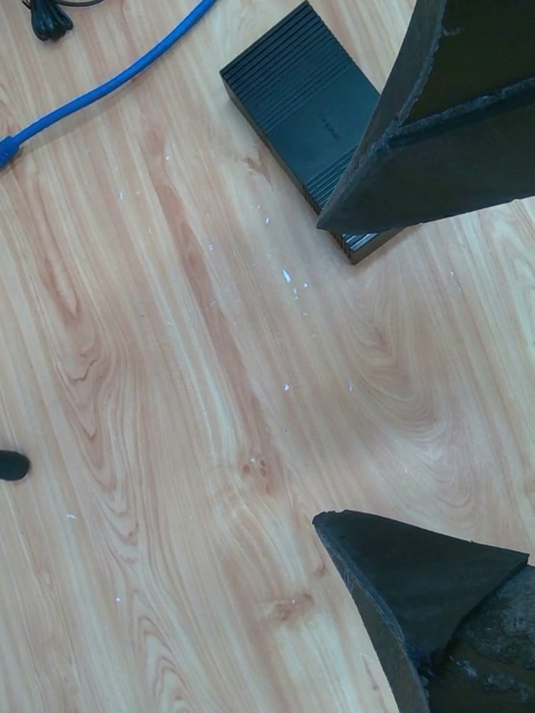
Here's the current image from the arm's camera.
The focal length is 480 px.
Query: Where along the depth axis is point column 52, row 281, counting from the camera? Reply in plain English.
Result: About 33.8 cm from the camera.
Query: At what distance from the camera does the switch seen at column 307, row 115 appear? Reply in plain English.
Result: 28.1 cm.
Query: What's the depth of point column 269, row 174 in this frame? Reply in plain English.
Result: That's 31.2 cm.
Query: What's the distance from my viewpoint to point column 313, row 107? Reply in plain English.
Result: Depth: 28.1 cm.
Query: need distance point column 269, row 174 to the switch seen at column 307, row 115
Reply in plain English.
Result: approx 4.4 cm
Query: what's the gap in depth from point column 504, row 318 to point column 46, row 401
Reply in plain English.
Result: Around 5.5 cm deeper.
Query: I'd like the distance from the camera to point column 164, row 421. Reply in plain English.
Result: I'd say 31.8 cm.
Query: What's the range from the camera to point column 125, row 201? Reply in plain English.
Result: That's 33.0 cm.
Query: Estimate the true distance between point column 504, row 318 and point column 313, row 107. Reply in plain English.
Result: Approximately 16.5 cm.
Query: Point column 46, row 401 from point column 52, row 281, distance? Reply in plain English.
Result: Approximately 8.4 cm.
